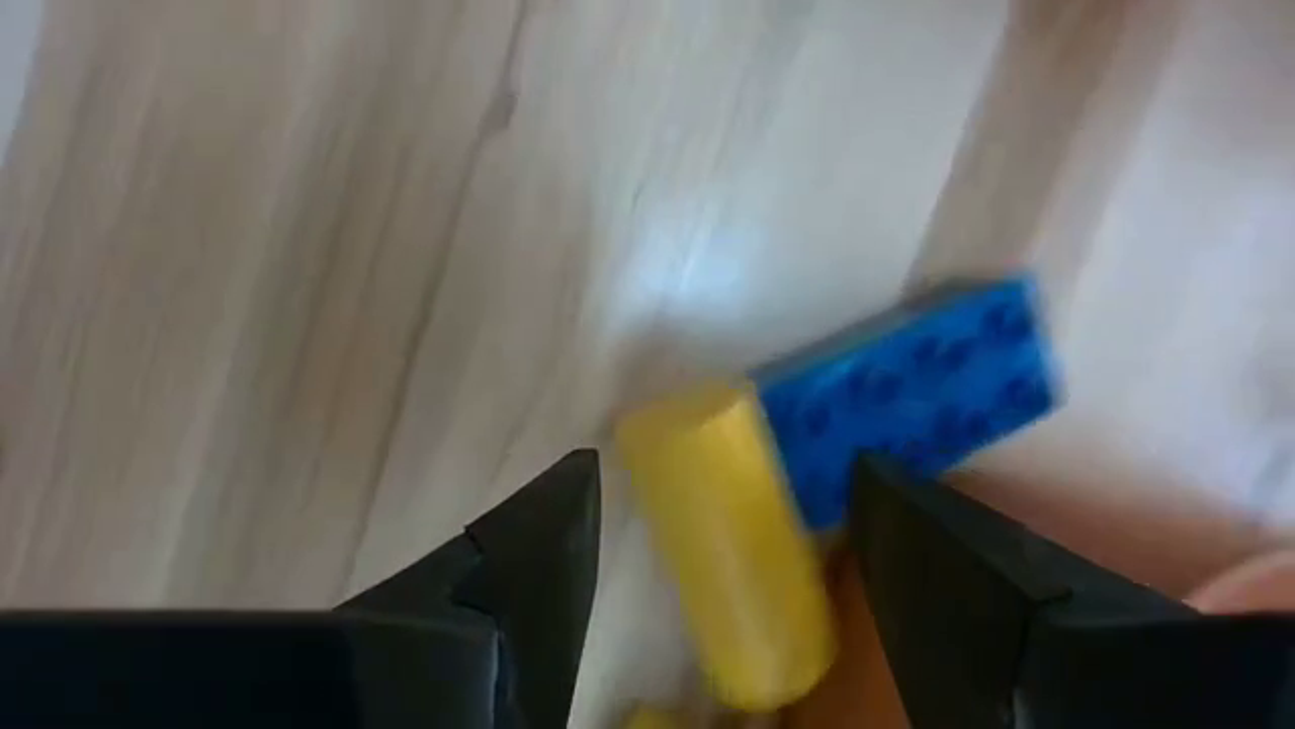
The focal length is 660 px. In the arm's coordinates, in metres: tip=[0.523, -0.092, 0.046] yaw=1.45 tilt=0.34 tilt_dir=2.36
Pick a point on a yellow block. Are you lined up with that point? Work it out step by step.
Yellow block: at (723, 547)
Spot straight below the gripper: (697, 462)
Error right in the image ≈ 0.006 m
Error up in the image ≈ -0.017 m
Image right, in the arm's axes = (cos(yaw), sin(yaw)) = (cos(1.45), sin(1.45)) = (0.121, 0.993)
Image up, in the arm's axes = (-sin(yaw), cos(yaw)) = (-0.993, 0.121)
Move = error right · image right + error up · image up = 0.006 · (0.121, 0.993) + (-0.017) · (-0.993, 0.121) = (0.018, 0.004) m
Goal = tip + move = (0.523, -0.092) + (0.018, 0.004) = (0.541, -0.088) m
Distance to move = √(0.018² + 0.004²) = 0.018 m
Lined up (within 0.02 m)? 0.018 < 0.02, so yes
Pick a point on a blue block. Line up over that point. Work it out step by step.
Blue block: at (921, 395)
Spot straight below the gripper: (697, 462)
Error right in the image ≈ 0.049 m
Error up in the image ≈ 0.011 m
Image right, in the arm's axes = (cos(yaw), sin(yaw)) = (cos(1.45), sin(1.45)) = (0.121, 0.993)
Image up, in the arm's axes = (-sin(yaw), cos(yaw)) = (-0.993, 0.121)
Move = error right · image right + error up · image up = 0.049 · (0.121, 0.993) + 0.011 · (-0.993, 0.121) = (-0.005, 0.050) m
Goal = tip + move = (0.523, -0.092) + (-0.005, 0.050) = (0.518, -0.042) m
Distance to move = √((-0.005)² + 0.050²) = 0.050 m
Lined up before the move (within 0.02 m)? 0.050 ≥ 0.02, so no
